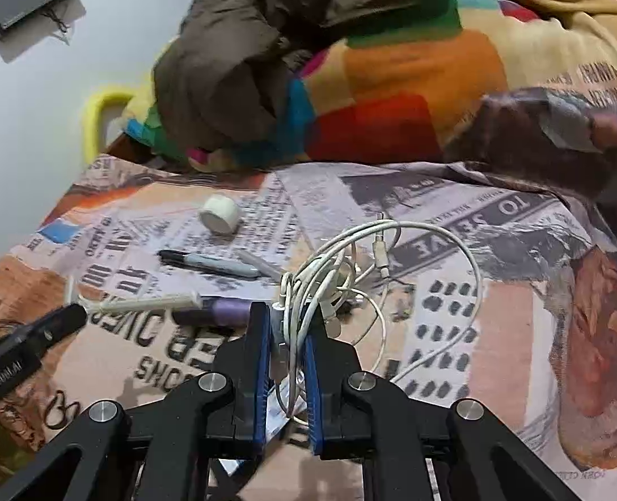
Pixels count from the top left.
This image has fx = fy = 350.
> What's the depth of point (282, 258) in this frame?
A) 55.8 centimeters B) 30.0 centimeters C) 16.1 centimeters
B
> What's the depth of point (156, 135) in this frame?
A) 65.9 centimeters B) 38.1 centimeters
A
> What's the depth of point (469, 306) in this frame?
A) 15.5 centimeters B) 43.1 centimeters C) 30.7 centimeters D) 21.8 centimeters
D
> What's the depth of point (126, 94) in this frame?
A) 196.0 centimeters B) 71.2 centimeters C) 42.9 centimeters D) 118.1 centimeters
D
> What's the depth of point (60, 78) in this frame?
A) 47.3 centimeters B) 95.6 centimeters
B
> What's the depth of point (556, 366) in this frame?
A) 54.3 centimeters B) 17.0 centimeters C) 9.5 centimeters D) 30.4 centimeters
B
